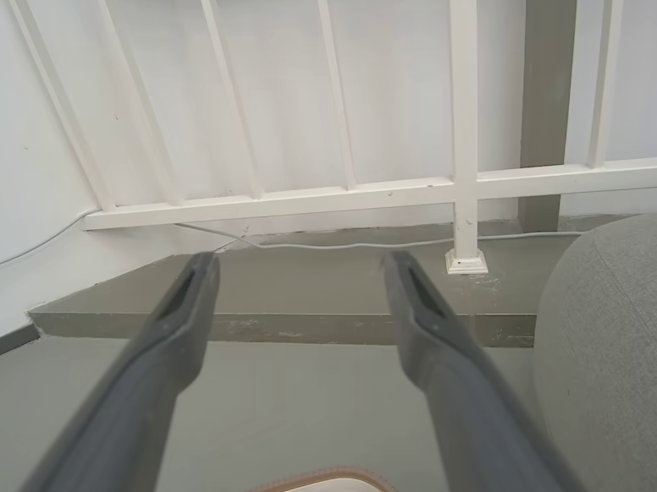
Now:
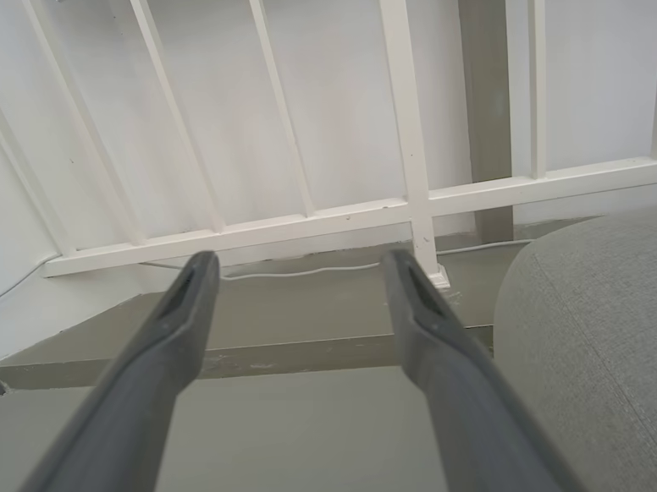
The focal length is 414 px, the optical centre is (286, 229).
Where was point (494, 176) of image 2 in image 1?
[546, 162]
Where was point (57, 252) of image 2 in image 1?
[98, 206]
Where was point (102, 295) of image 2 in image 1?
[137, 252]
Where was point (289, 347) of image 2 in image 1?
[318, 318]
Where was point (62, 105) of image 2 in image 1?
[109, 60]
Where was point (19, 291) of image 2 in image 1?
[59, 241]
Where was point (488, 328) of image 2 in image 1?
[530, 317]
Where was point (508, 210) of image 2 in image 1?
[556, 199]
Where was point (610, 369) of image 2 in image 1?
out of view
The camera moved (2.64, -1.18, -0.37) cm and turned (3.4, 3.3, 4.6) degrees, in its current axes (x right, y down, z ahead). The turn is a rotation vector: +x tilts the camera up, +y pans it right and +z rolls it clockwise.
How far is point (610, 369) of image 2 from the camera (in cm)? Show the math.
Match in image 1: out of view, so can't triangulate
Depth by eye ≈ 27.8 cm
